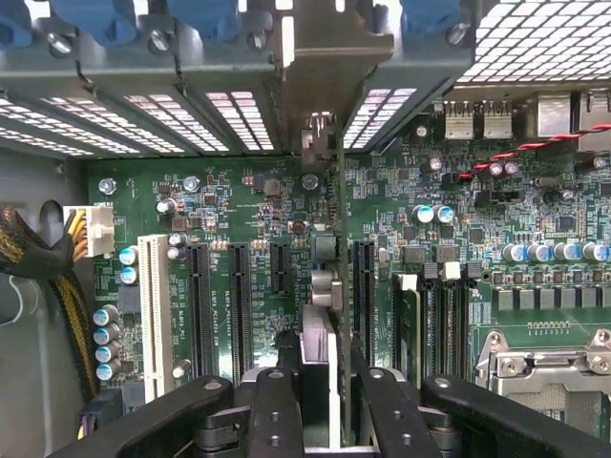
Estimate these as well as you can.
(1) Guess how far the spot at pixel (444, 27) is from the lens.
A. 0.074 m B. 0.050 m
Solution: A
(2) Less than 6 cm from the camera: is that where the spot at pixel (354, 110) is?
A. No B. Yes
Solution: A
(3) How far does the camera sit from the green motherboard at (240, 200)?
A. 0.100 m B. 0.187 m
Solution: B
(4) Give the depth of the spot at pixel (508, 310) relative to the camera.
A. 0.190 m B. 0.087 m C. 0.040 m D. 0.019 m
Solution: A
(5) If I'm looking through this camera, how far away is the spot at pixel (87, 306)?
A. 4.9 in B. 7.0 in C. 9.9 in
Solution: B
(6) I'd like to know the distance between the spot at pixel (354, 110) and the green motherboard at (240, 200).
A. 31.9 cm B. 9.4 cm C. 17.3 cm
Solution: B
